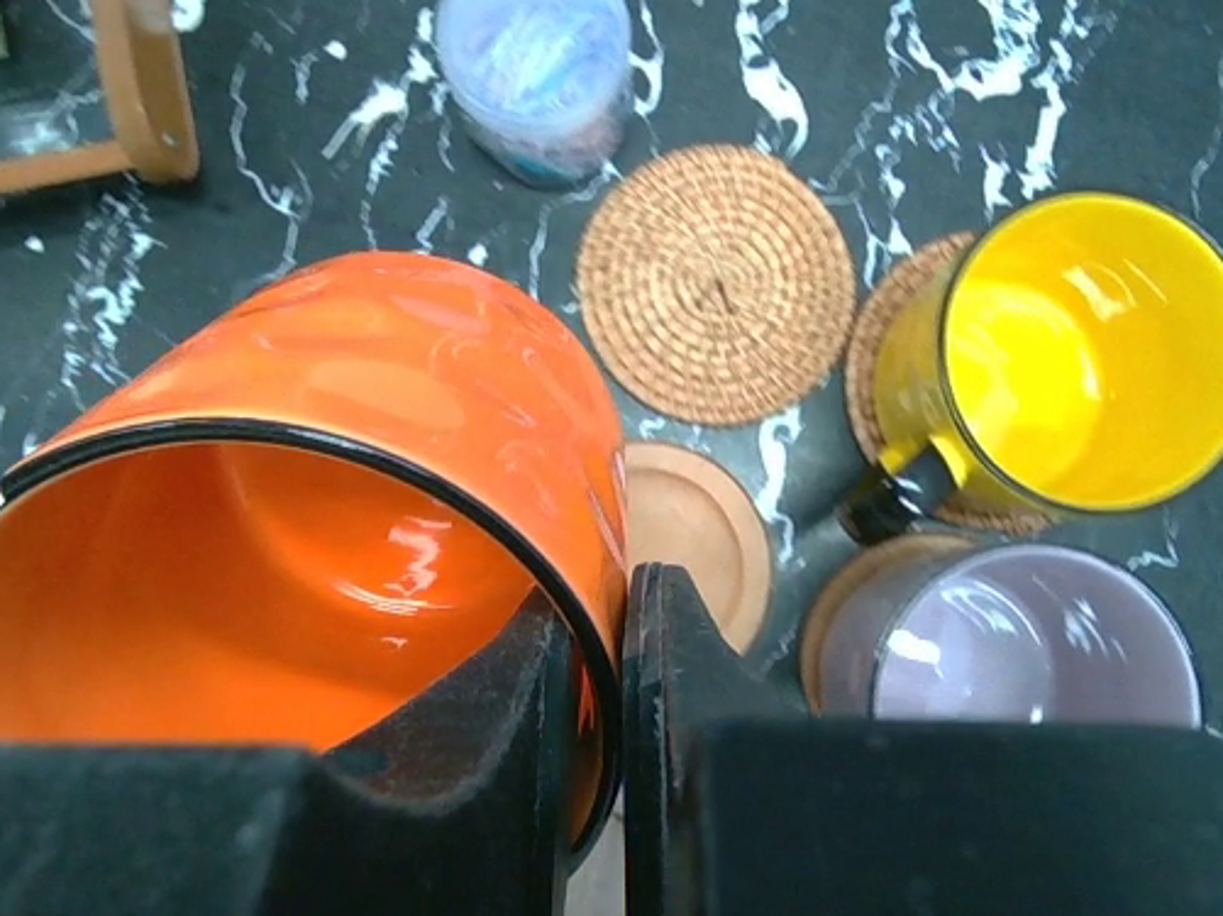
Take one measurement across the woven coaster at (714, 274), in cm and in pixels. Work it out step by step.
Actual size ≈ 9.7 cm
Opposite edges: (628, 181), (804, 393)
Size in pixels = √((804 − 628)² + (393 − 181)²) = 276 px
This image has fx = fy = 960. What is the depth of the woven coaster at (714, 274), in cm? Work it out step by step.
Depth = focal length × actual size ÷ size in pixels = 960 × 9.7 ÷ 276 = 33.7 cm
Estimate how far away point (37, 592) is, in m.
0.124
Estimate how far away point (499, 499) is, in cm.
10.8
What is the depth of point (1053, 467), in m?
0.327
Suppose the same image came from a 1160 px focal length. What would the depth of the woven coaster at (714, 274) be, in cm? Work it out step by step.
Depth = focal length × actual size ÷ size in pixels = 1160 × 9.7 ÷ 276 = 40.8 cm
